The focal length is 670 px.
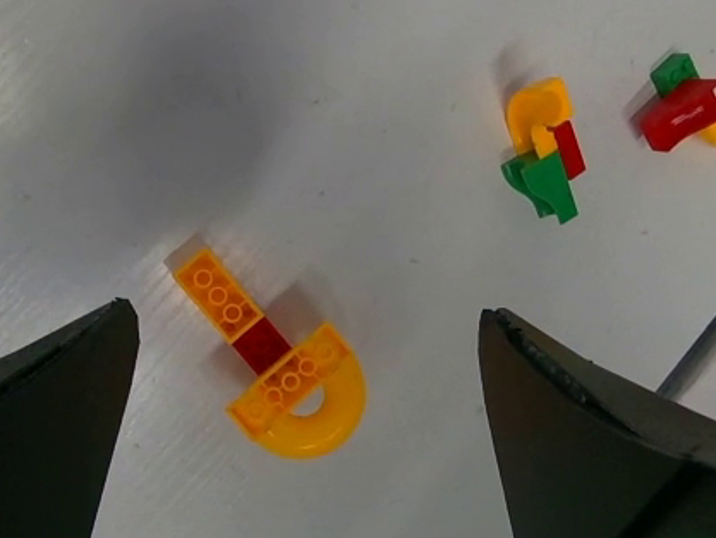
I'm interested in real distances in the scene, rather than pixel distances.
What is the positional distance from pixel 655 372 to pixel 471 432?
0.112 m

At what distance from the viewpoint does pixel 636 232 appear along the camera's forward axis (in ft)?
1.072

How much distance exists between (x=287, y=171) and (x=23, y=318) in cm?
10.6

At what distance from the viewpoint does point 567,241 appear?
311mm

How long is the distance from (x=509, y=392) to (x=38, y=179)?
167 millimetres

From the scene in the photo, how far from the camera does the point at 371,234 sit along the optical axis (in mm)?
270

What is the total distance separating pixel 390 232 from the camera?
27.3 cm

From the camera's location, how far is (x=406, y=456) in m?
0.305

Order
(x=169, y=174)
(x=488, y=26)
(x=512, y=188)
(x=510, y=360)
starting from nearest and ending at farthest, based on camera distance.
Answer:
(x=510, y=360)
(x=169, y=174)
(x=488, y=26)
(x=512, y=188)

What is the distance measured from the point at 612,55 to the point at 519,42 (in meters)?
0.050

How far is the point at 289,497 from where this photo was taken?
0.939 ft

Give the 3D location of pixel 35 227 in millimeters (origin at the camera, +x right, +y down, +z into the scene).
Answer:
(-108, -14, 219)

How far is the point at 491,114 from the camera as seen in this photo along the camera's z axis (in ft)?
0.912

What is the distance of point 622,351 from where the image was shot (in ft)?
1.127

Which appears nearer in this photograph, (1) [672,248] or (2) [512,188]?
(2) [512,188]

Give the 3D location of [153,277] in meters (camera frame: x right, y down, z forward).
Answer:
(-0.073, 0.003, 0.239)

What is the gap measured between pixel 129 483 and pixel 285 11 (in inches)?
7.29

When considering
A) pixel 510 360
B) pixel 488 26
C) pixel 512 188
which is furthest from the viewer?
pixel 512 188

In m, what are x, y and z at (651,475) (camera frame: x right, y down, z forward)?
(0.031, 0.022, 0.073)

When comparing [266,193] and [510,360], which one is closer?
[510,360]

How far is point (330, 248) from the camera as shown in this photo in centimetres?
26.4

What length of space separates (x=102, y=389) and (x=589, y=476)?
89mm

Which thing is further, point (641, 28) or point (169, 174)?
point (641, 28)
